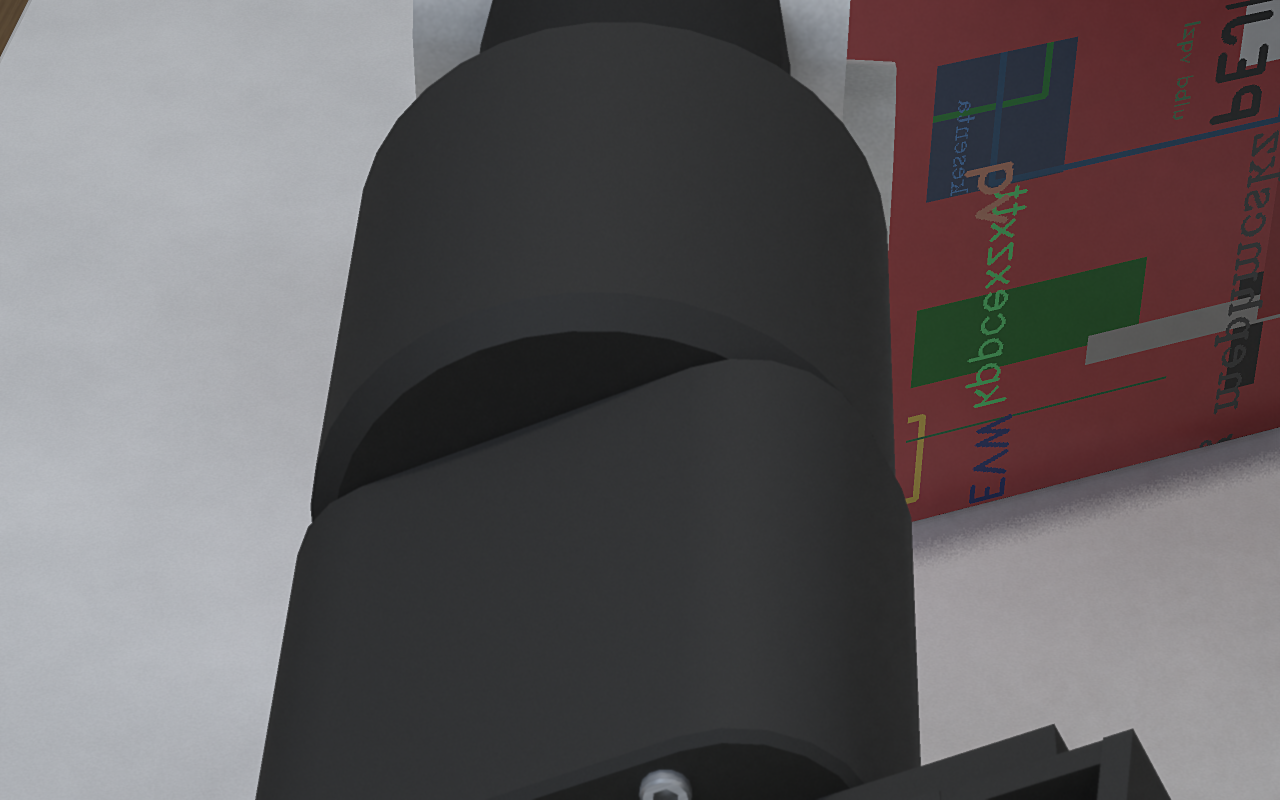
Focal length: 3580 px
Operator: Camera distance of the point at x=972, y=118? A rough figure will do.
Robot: 31 inches
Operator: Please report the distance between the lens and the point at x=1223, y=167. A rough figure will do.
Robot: 33 inches
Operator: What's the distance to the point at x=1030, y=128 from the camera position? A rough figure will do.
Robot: 32 inches
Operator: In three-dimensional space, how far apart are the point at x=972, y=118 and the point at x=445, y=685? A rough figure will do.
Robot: 18 inches
